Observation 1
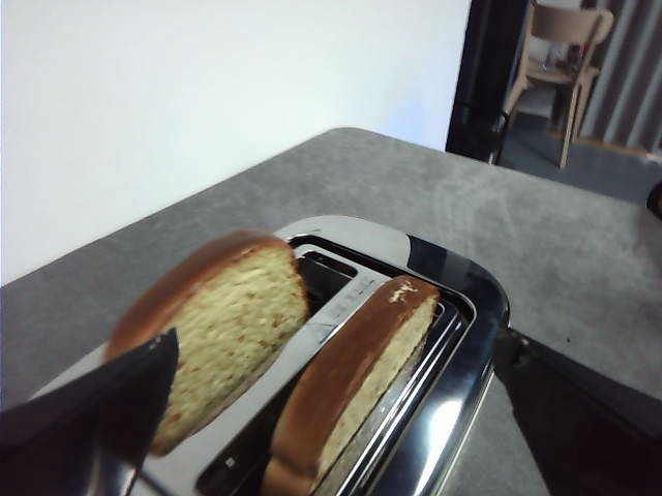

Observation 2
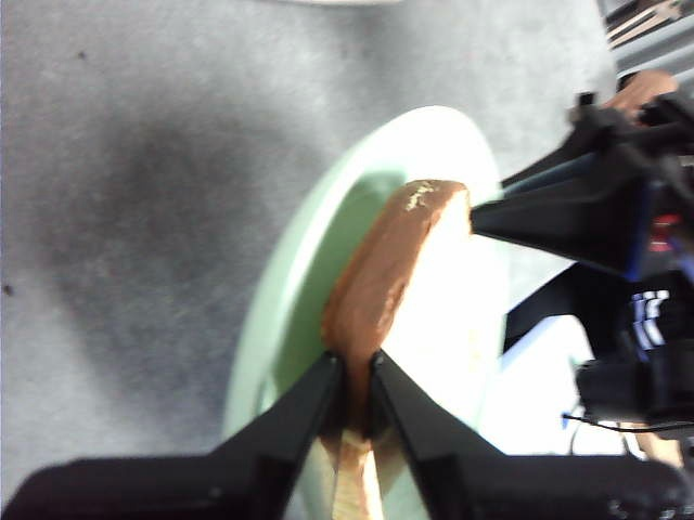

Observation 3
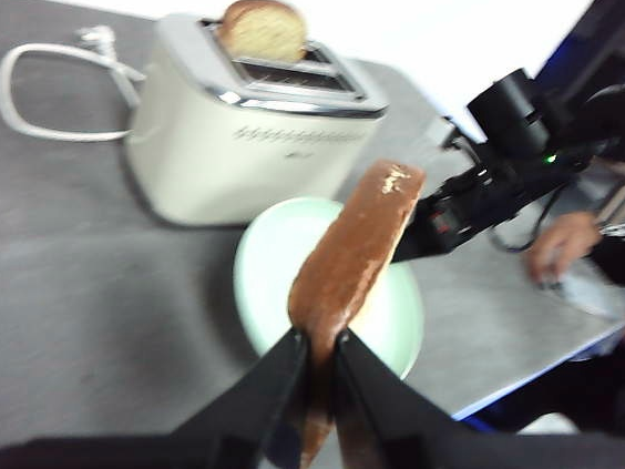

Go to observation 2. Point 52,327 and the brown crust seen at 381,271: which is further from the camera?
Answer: Point 52,327 is the farther one.
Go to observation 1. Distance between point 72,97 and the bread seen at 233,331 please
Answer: roughly 43.4 centimetres
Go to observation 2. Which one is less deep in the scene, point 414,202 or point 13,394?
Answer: Going with point 414,202.
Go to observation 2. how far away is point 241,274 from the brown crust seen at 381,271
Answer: Somewhere around 17.4 centimetres.
